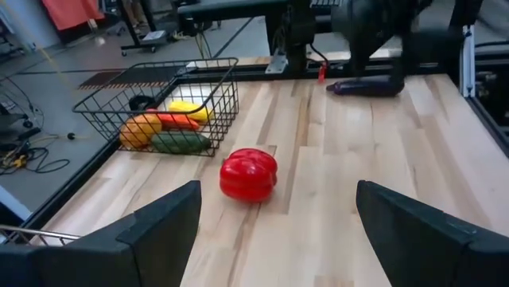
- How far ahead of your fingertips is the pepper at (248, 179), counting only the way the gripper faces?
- about 0.232 meters
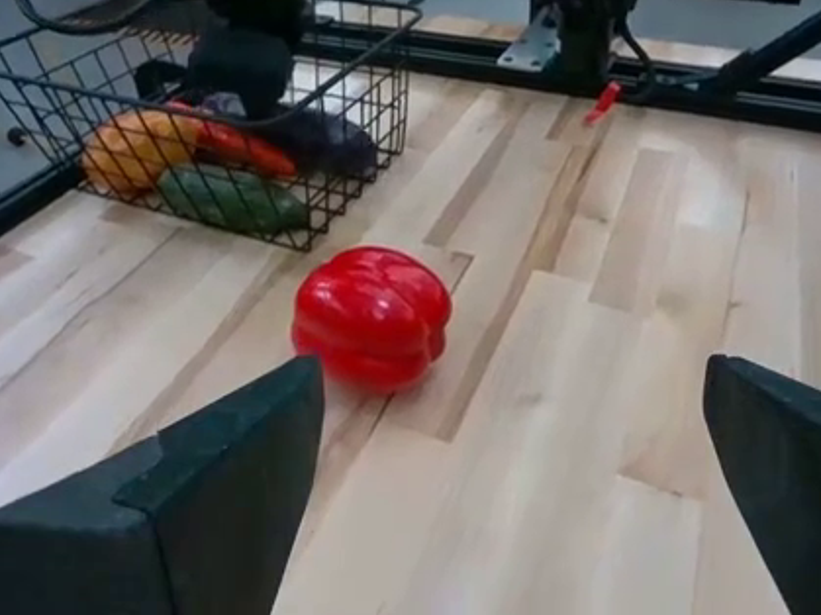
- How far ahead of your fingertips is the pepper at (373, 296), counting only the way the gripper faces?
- about 0.217 meters
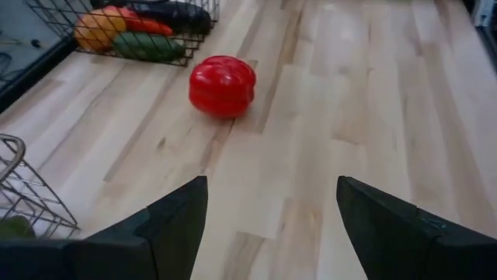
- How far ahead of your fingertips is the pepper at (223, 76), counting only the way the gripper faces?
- about 0.220 meters
